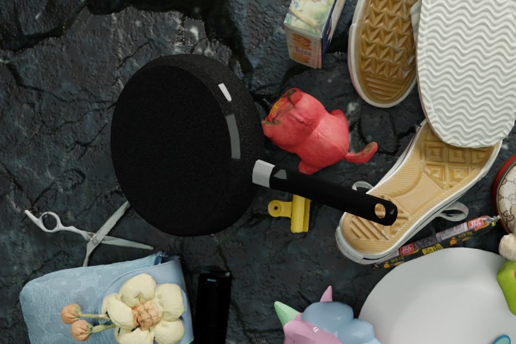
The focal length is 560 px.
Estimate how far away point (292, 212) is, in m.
0.631
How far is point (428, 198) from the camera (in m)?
0.567
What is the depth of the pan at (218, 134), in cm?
58.1
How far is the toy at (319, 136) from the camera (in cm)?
61.6
